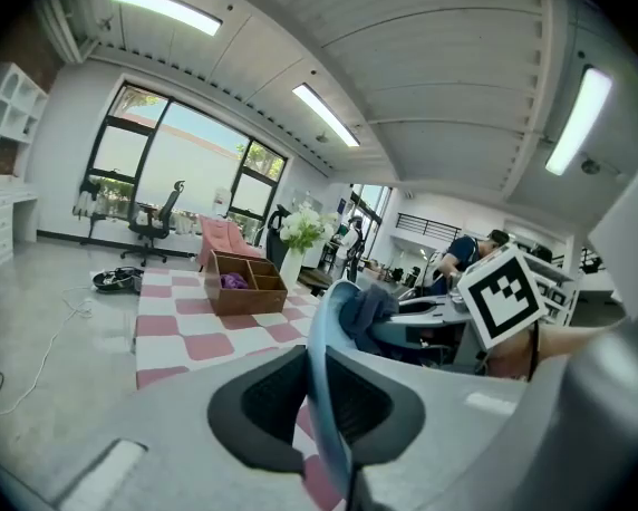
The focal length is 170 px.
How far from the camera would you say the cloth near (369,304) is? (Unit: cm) 18.2 centimeters
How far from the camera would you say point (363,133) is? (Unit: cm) 236.0 centimeters
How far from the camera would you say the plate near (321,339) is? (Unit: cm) 10.1 centimeters
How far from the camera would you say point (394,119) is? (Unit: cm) 171.4 centimeters
